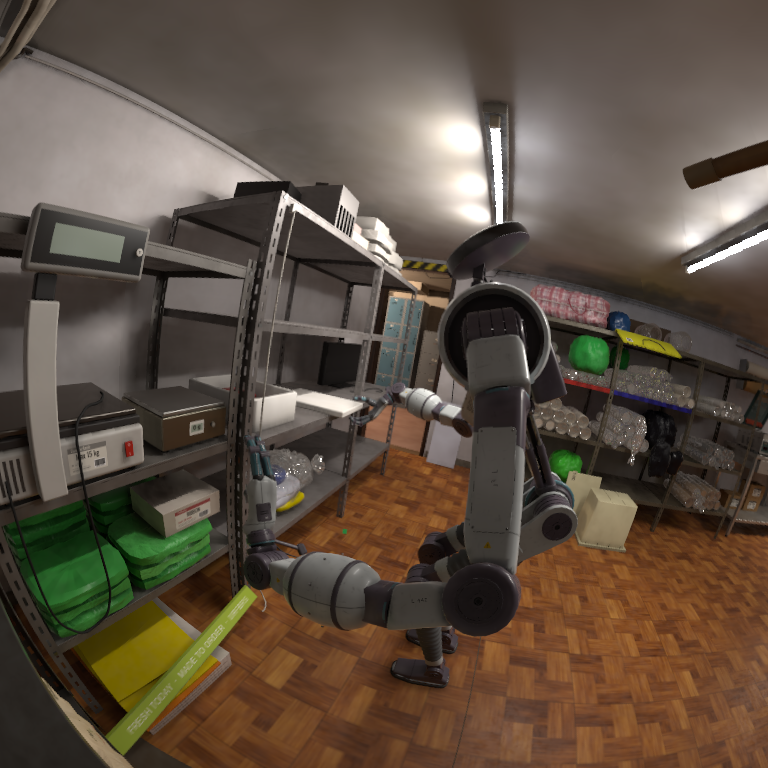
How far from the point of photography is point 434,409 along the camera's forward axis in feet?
5.08

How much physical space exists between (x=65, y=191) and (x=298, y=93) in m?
0.89

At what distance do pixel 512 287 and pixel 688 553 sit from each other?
2888 millimetres

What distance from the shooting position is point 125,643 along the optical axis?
0.62 m

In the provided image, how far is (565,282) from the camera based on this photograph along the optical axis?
279.1cm

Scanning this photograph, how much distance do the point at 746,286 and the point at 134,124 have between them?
131.37 inches

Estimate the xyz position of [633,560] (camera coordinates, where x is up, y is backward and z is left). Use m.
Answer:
(-1.240, -1.680, -1.753)

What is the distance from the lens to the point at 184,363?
1.41 m

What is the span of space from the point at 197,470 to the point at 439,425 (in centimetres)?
226.3

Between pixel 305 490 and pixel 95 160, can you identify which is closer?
pixel 95 160

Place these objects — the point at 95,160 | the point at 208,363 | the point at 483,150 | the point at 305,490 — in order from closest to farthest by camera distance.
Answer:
1. the point at 95,160
2. the point at 483,150
3. the point at 208,363
4. the point at 305,490

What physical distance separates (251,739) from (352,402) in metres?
1.58

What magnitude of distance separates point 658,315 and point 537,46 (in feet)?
10.04

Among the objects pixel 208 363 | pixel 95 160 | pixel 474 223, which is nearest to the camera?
pixel 95 160

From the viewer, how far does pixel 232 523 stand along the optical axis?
1032 millimetres

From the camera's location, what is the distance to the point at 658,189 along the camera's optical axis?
34.72 inches

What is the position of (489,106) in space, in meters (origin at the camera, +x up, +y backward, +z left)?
(0.887, -0.783, -0.337)

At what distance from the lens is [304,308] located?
229.8 centimetres

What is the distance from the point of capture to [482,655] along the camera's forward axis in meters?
1.02

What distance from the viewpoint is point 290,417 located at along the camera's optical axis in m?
1.34

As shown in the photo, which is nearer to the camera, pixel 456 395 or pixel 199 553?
pixel 199 553

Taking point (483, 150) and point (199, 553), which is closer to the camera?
point (199, 553)

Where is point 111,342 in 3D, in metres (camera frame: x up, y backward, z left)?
(0.162, -1.008, 1.063)
